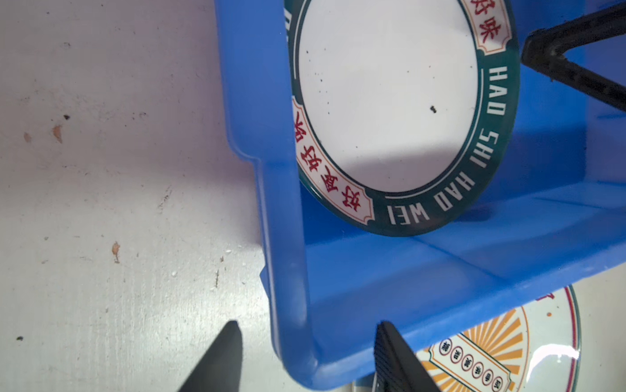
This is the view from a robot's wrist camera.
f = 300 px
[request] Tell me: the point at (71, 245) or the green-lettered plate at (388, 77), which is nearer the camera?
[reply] The point at (71, 245)
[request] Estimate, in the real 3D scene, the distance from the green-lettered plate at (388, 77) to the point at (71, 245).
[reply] 200 mm
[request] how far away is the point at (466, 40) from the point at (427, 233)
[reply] 132 mm
